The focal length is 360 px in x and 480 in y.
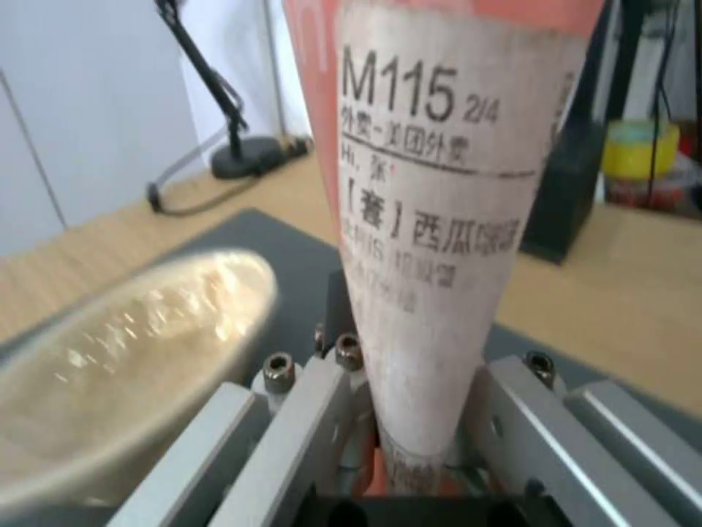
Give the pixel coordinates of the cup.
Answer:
(431, 184)

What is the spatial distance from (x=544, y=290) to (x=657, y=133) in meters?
0.487

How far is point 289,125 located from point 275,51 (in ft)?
0.424

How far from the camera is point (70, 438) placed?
238 mm

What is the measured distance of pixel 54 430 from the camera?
0.237 m

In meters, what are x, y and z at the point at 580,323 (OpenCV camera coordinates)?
(0.211, 0.042, 0.325)

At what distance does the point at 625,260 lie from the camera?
0.385m

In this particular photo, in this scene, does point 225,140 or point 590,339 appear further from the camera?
point 225,140

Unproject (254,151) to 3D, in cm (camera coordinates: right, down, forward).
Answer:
(-18.9, -16.3, 69.5)

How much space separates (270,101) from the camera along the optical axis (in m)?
0.870

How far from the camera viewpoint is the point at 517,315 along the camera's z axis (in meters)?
0.341

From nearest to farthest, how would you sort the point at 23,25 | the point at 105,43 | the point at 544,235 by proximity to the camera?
1. the point at 544,235
2. the point at 23,25
3. the point at 105,43

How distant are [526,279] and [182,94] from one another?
3.531ft

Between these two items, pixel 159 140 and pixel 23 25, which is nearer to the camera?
pixel 23 25

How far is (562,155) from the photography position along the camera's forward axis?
1.195 feet

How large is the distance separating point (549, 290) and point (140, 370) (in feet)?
1.267

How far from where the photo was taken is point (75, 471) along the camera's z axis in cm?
18.7

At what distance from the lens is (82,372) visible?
0.892ft
